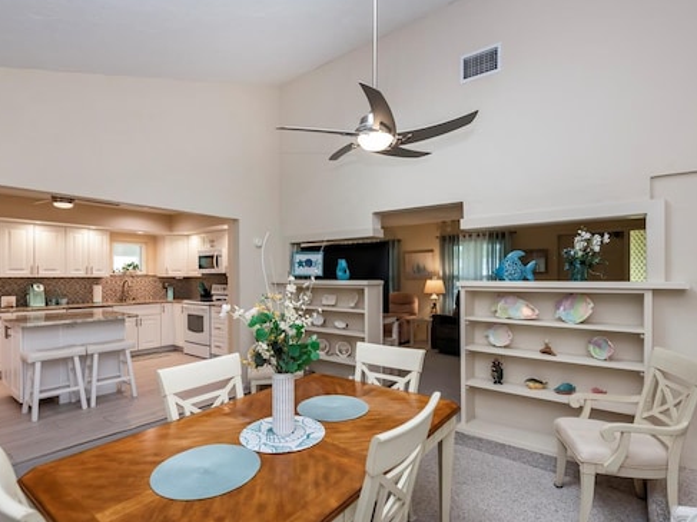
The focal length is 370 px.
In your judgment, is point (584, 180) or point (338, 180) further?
point (338, 180)

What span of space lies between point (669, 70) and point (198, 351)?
6.61m

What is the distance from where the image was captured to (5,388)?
436 centimetres

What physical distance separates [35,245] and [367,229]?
16.7ft

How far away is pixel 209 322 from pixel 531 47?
18.3ft

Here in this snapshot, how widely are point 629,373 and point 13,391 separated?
5930 mm

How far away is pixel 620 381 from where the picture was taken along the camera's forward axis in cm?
290

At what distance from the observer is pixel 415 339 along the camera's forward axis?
27.4 ft

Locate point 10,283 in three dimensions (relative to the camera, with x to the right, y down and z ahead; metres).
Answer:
(-5.14, 0.36, 5.43)

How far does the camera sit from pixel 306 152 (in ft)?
16.1

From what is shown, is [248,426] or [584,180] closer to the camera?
[248,426]

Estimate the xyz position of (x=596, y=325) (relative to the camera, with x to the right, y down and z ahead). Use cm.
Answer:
(188, 50, 289)

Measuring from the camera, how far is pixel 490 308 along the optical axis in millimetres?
3504

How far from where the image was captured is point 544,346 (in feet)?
10.4

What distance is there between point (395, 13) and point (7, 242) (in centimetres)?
597

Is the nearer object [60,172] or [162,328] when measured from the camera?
[60,172]

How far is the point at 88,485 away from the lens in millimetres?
1165

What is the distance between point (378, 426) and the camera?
1.68 m

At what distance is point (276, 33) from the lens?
12.0ft

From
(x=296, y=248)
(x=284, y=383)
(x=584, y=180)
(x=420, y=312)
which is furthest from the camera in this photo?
(x=420, y=312)

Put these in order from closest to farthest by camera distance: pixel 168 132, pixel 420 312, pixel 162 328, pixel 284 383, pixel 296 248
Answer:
pixel 284 383, pixel 168 132, pixel 296 248, pixel 162 328, pixel 420 312

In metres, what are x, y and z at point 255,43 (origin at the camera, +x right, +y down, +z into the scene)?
(-0.93, -2.13, 3.73)

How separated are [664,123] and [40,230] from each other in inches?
293
